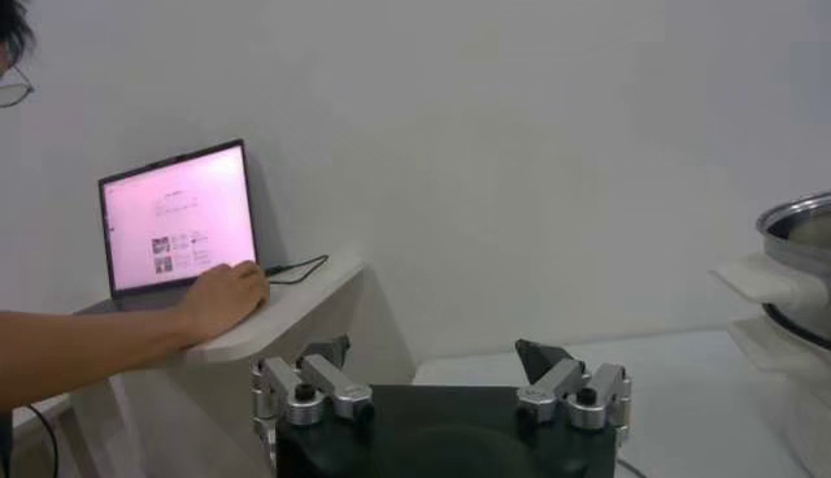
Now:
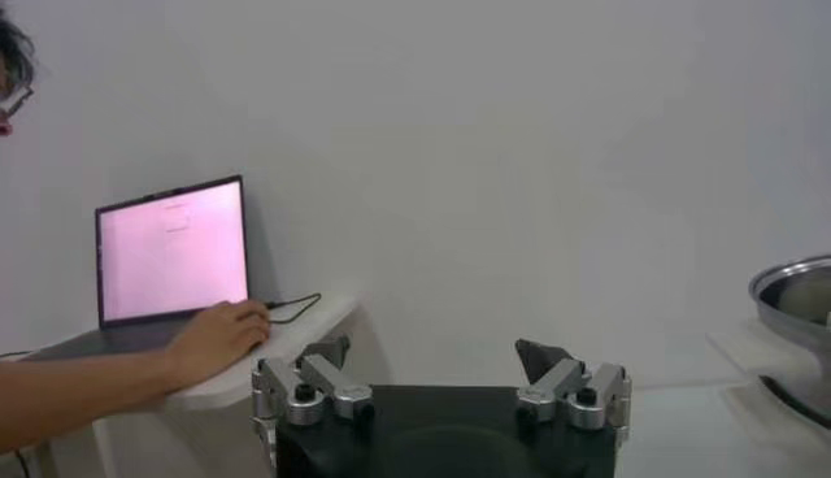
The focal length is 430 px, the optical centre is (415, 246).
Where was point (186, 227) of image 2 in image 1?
[190, 194]
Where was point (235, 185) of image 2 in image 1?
[237, 149]
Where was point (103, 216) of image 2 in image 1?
[106, 187]
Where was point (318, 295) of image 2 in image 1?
[325, 257]
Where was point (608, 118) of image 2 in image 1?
[613, 65]
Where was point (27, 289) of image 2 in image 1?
[39, 262]
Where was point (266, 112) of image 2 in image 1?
[264, 73]
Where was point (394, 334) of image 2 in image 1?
[400, 293]
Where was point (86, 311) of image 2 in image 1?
[97, 281]
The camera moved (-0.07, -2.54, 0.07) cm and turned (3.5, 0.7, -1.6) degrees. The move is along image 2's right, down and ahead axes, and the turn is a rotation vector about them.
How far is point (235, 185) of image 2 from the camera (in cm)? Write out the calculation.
Same point in image 1: (237, 149)
Lens distortion: small
With the camera's turn undone = (237, 149) rotated by (-3.5, -0.7, 1.6) degrees = (235, 171)
Shift in y = 171 - 185 = -14 px
Pixels from centre = 171 - 246 = -75 px
Depth = (focal length × move down - pixels from centre × move ahead) / shift = (430 × (-2.54) - (-75) × 0.07) / (-14) = (-1092.2 - (-5.25)) / (-14) = -1086.95 / (-14) = 77.6 cm
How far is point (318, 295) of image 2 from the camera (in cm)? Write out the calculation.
Same point in image 1: (325, 257)
Lens distortion: small
With the camera's turn undone = (325, 257) rotated by (-3.5, -0.7, 1.6) degrees = (319, 281)
Shift in y = 281 - 295 = -14 px
Pixels from centre = 281 - 246 = 35 px
Depth = (focal length × move down - pixels from centre × move ahead) / shift = (430 × (-2.54) - 35 × 0.07) / (-14) = (-1092.2 - 2.45) / (-14) = -1094.65 / (-14) = 78.2 cm
